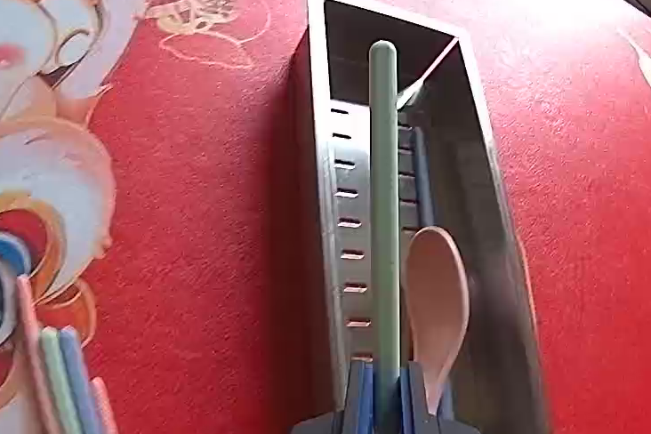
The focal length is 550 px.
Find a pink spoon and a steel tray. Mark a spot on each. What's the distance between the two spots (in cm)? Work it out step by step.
Pink spoon: pixel (437, 302), depth ≈ 23.1 cm
Steel tray: pixel (330, 196), depth ≈ 20.8 cm
Difference in the image plane ≈ 6.1 cm
Depth difference = 23.1 - 20.8 = 2.3 cm
Straight-line distance = sqrt(difference in the image plane^2 + depth difference^2) = sqrt(6.1^2 + 2.3^2) = 6.5 cm
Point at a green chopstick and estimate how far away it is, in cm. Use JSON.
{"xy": [385, 213], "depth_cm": 12.1}
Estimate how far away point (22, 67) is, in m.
0.206
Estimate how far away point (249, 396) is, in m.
0.202
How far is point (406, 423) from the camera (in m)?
0.100
